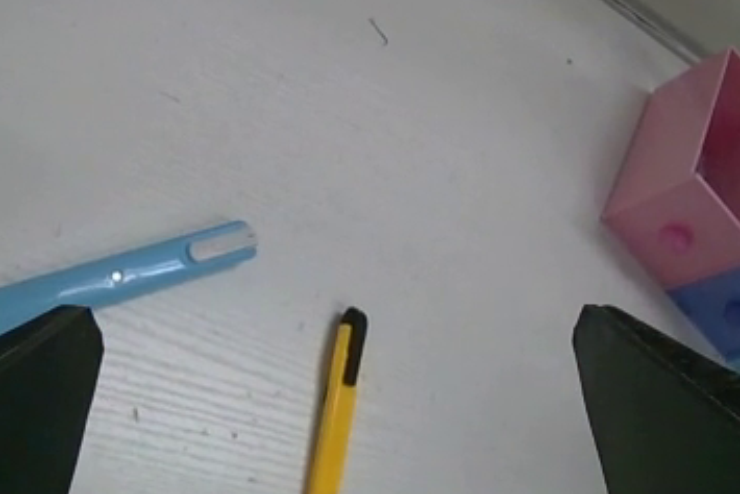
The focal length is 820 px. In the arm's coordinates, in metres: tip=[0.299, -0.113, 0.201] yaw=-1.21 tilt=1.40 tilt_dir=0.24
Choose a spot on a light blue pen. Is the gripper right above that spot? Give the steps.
Light blue pen: pixel (117, 278)
Where the gripper would land: (36, 481)
Gap right in the picture ≈ 0.015 m
Gap up in the picture ≈ 0.079 m
Picture right, in the arm's axes = (cos(yaw), sin(yaw)) = (cos(-1.21), sin(-1.21)) = (0.353, -0.936)
Picture up, in the arm's axes = (-sin(yaw), cos(yaw)) = (0.936, 0.353)
Move = gap right × picture right + gap up × picture up = 0.015 × (0.353, -0.936) + 0.079 × (0.936, 0.353) = (0.079, 0.014) m
Goal = tip + move = (0.299, -0.113) + (0.079, 0.014) = (0.378, -0.099) m
Distance to move = √(0.079² + 0.014²) = 0.080 m
Lined up (within 0.02 m)? 0.080 ≥ 0.02, so no
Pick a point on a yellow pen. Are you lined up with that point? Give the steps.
Yellow pen: pixel (349, 340)
Where the gripper would land: (36, 481)
Gap right in the picture ≈ 0.127 m
Gap up in the picture ≈ 0.075 m
Picture right, in the arm's axes = (cos(yaw), sin(yaw)) = (cos(-1.21), sin(-1.21)) = (0.353, -0.936)
Picture up, in the arm's axes = (-sin(yaw), cos(yaw)) = (0.936, 0.353)
Move = gap right × picture right + gap up × picture up = 0.127 × (0.353, -0.936) + 0.075 × (0.936, 0.353) = (0.115, -0.092) m
Goal = tip + move = (0.299, -0.113) + (0.115, -0.092) = (0.414, -0.205) m
Distance to move = √(0.115² + (-0.092)²) = 0.147 m
Lined up (within 0.02 m)? 0.147 ≥ 0.02, so no
